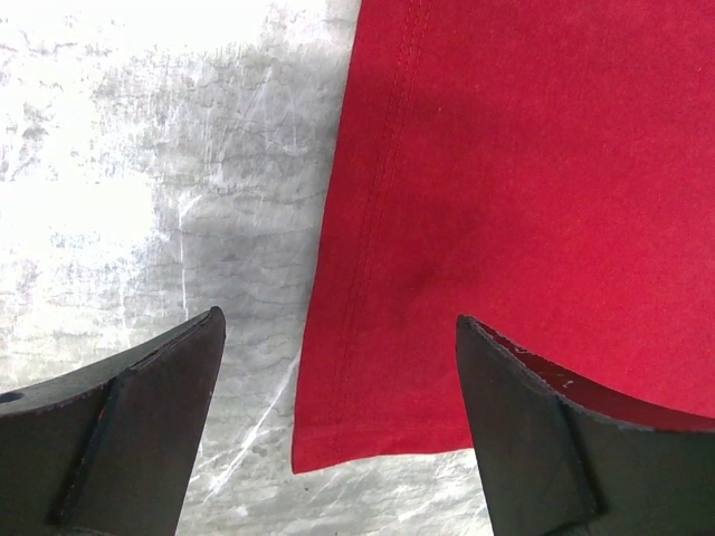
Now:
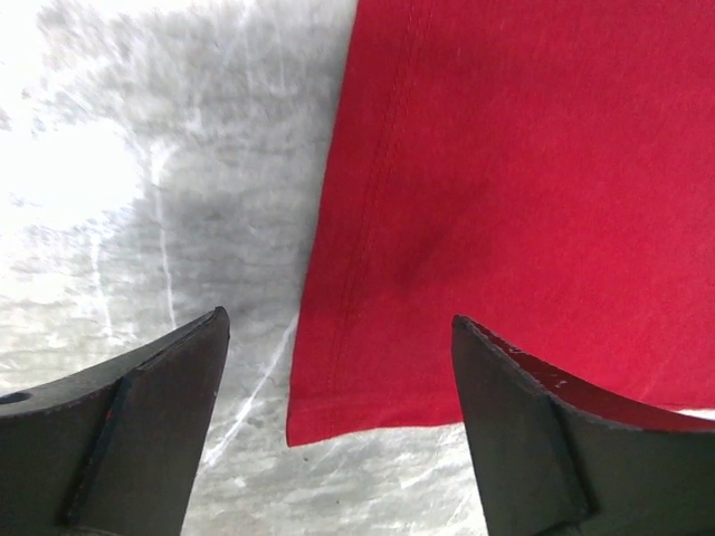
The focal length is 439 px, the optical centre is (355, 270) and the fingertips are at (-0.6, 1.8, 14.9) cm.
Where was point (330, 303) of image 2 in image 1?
[330, 335]
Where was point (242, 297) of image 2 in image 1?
[252, 332]
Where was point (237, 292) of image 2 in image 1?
[247, 327]
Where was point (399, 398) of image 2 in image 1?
[399, 425]
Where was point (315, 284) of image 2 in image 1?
[316, 316]
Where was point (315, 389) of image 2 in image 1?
[318, 417]
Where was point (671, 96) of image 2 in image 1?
[639, 142]
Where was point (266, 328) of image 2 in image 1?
[273, 360]
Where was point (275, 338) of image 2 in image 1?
[280, 370]
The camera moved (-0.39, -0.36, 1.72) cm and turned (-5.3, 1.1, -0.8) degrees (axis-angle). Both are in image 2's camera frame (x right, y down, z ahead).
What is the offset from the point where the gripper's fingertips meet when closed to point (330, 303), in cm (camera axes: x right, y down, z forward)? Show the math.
In image 1: (330, 335)
Lens distortion: small
Without the rotation = (330, 335) rotated by (5.3, -1.1, 0.8) degrees = (321, 294)
Disparity in x = 321 − 330 = -9 px, too small to triangulate
Depth by eye ≈ 18.2 cm
Right of the camera = (x − centre x) × depth ÷ focal length = (330 − 355) × 18.2 ÷ 439 = -1.0 cm
Down from the camera = (y − centre y) × depth ÷ focal length = (303 − 270) × 18.2 ÷ 439 = 1.4 cm
Offset = (right, down, depth) − fingertips = (-1.0, 1.4, 18.2) − (-0.6, 1.8, 14.9) = (-0.4, -0.4, 3.3) cm
If I closed now, would that point be between the fingertips? no
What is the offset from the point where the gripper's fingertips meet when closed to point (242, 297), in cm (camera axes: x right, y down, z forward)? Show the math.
In image 1: (252, 332)
Lens distortion: small
Without the rotation = (252, 332) rotated by (5.3, -1.1, 0.8) degrees = (243, 290)
Disparity in y = 290 − 297 = -7 px, too small to triangulate
Depth by eye ≈ 17.1 cm
Right of the camera = (x − centre x) × depth ÷ focal length = (242 − 355) × 17.1 ÷ 439 = -4.4 cm
Down from the camera = (y − centre y) × depth ÷ focal length = (297 − 270) × 17.1 ÷ 439 = 1.1 cm
Offset = (right, down, depth) − fingertips = (-4.4, 1.1, 17.1) − (-0.6, 1.8, 14.9) = (-3.8, -0.7, 2.2) cm
If I closed now, would that point be between the fingertips? no
